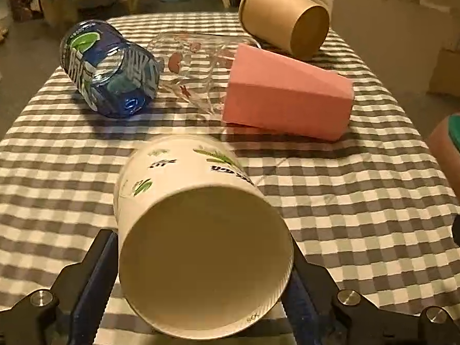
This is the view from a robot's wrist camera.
Measured in 3D, the distance from the pink cup at pixel (288, 94) to the white cup at pixel (199, 241) is 16 cm.
Along the camera's viewing axis, the brown cup at pixel (283, 18) is 34 cm out.
The white cup at pixel (199, 241) is approximately 5 cm in width.
The checked desk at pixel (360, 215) appears at a camera distance of 19 cm.
The camera depth at the white cup at pixel (199, 241) is 9 cm.
The distance of the checked desk from the blue bottle at pixel (111, 73) is about 21 cm.
